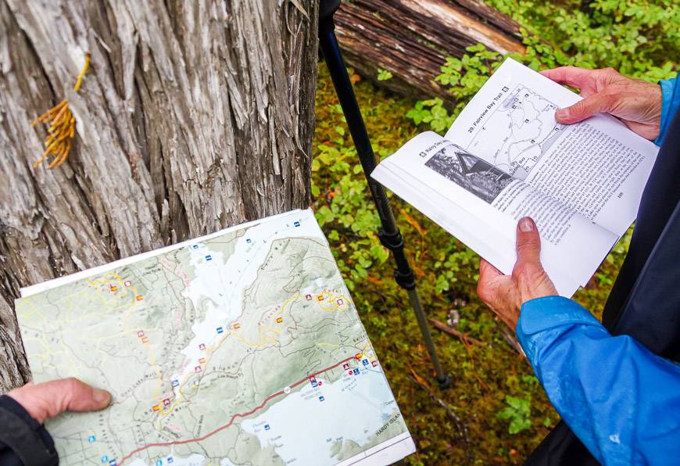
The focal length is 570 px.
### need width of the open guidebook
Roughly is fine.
266 mm

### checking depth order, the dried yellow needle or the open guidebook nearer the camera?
The dried yellow needle

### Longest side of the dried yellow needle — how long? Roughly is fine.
84 mm

